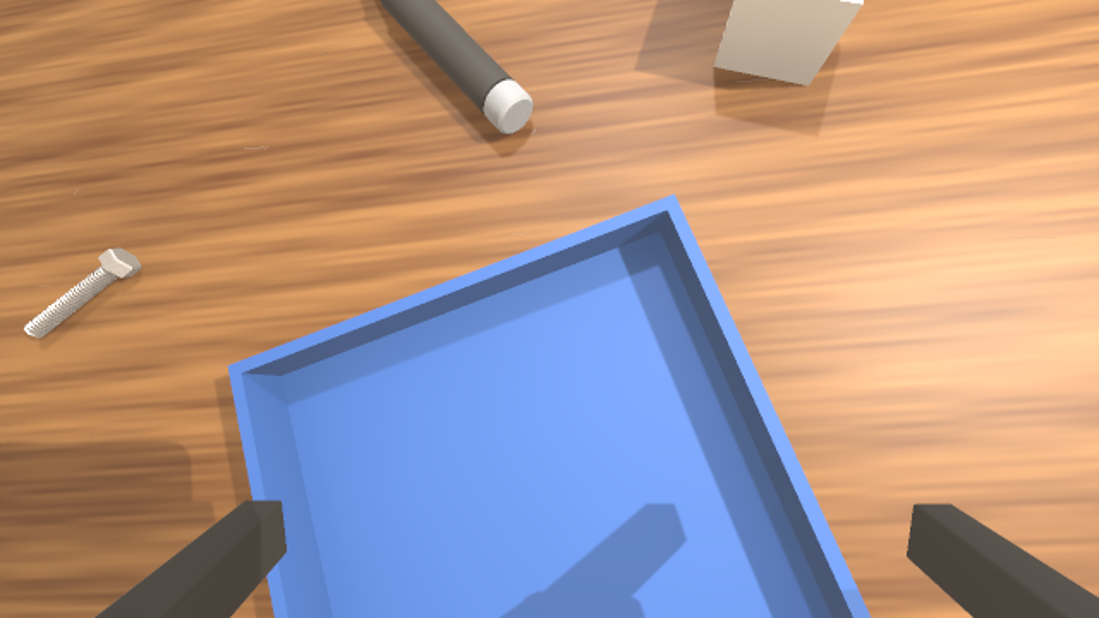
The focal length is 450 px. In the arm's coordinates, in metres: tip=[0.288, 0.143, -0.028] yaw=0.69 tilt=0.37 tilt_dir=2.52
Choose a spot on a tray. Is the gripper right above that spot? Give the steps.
Tray: pixel (540, 448)
Where the gripper would land: (596, 477)
Offset right in the image ≈ -0.017 m
Offset up in the image ≈ 0.008 m
Image right, in the arm's axes = (cos(yaw), sin(yaw)) = (cos(0.69), sin(0.69)) = (0.771, 0.637)
Image up, in the arm's axes = (-sin(yaw), cos(yaw)) = (-0.637, 0.771)
Move = offset right × image right + offset up × image up = -0.017 × (0.771, 0.637) + 0.008 × (-0.637, 0.771) = (-0.018, -0.005) m
New position = tip + move = (0.288, 0.143) + (-0.018, -0.005) = (0.270, 0.138) m
Length of the move = √((-0.018)² + (-0.005)²) = 0.019 m
Lined up (within 0.02 m)? 0.019 < 0.02, so yes
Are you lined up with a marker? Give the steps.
Marker: pixel (464, 62)
Where the gripper would land: (596, 477)
Offset right in the image ≈ -0.042 m
Offset up in the image ≈ 0.130 m
Image right, in the arm's axes = (cos(yaw), sin(yaw)) = (cos(0.69), sin(0.69)) = (0.771, 0.637)
Image up, in the arm's axes = (-sin(yaw), cos(yaw)) = (-0.637, 0.771)
Move = offset right × image right + offset up × image up = -0.042 × (0.771, 0.637) + 0.130 × (-0.637, 0.771) = (-0.115, 0.073) m
New position = tip + move = (0.288, 0.143) + (-0.115, 0.073) = (0.173, 0.216) m
Length of the move = √((-0.115)² + 0.073²) = 0.136 m
Lined up (within 0.02 m)? 0.136 ≥ 0.02, so no
